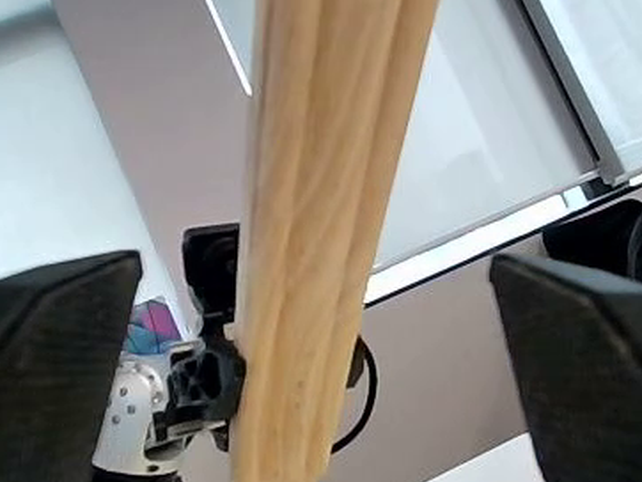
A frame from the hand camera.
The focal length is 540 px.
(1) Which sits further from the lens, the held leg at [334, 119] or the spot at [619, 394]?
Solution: the held leg at [334, 119]
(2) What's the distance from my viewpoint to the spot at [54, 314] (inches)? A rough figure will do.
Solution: roughly 3 in
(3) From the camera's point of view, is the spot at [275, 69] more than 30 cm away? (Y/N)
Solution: N
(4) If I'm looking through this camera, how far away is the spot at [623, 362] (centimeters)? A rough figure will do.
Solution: roughly 6 cm
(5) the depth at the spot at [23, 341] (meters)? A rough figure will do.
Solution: roughly 0.07 m
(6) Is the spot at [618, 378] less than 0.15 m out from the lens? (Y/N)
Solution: Y
